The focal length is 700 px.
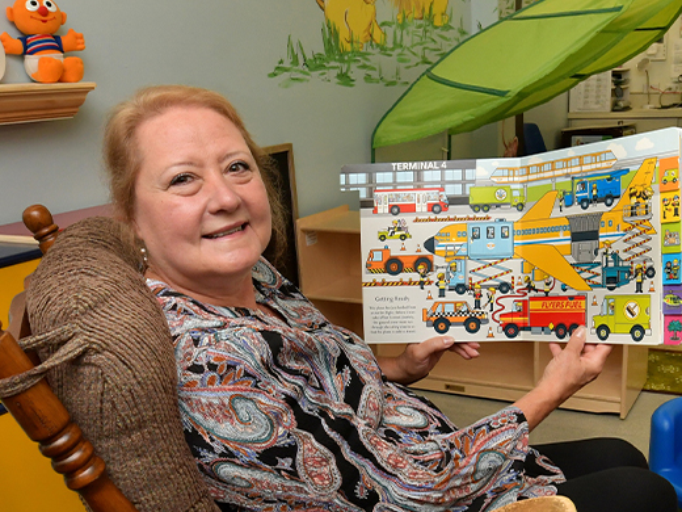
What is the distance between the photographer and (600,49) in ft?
7.92

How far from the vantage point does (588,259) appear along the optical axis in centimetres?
119

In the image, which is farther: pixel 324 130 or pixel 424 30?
pixel 424 30

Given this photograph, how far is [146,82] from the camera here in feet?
6.73

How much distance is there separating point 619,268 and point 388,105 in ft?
7.80

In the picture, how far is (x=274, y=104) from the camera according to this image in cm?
260

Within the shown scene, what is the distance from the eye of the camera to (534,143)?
492cm

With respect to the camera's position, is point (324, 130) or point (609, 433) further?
point (324, 130)

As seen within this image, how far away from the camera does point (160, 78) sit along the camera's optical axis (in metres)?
2.10

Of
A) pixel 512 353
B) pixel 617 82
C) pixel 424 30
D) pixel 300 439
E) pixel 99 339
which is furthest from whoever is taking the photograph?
pixel 617 82

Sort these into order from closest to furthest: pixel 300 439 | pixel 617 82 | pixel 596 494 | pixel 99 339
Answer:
pixel 99 339, pixel 300 439, pixel 596 494, pixel 617 82

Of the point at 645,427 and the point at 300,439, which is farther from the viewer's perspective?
the point at 645,427

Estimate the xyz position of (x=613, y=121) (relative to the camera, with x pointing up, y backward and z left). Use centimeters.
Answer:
(111, -583, -224)

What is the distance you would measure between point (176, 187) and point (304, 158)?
1.82m

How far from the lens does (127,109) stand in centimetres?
103

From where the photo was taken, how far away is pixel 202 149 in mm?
1018

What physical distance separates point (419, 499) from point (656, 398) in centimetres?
206

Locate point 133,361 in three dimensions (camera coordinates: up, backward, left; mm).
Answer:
(-112, -737, 220)

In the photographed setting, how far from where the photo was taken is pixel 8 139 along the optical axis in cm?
165

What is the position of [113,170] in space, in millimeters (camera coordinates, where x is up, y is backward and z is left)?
(133, -1079, 352)

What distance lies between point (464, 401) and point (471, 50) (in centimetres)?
135

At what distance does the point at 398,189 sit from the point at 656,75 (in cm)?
563

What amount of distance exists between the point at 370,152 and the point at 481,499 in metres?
2.36
